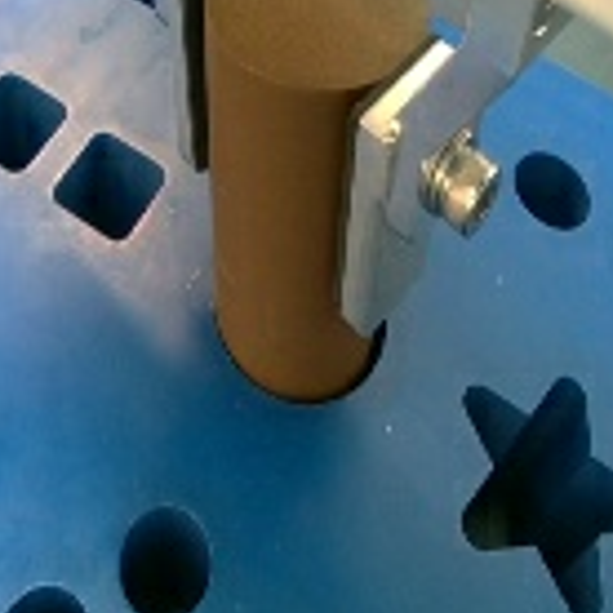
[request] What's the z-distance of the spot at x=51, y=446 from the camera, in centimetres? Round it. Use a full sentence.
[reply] The range from the camera to the spot at x=51, y=446 is 15cm.
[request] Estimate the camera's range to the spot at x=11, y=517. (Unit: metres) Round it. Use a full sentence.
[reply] The spot at x=11, y=517 is at a depth of 0.14m.
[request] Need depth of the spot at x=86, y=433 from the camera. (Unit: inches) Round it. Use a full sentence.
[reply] The estimated depth of the spot at x=86, y=433 from the camera is 6in.
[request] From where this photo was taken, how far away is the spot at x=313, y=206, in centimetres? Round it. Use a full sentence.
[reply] Along the camera's viewing axis, the spot at x=313, y=206 is 12cm out.
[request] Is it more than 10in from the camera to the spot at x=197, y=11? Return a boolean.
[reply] False
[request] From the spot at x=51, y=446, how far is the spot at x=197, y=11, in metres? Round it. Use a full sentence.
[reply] The real-world distance between the spot at x=51, y=446 and the spot at x=197, y=11 is approximately 0.08m.
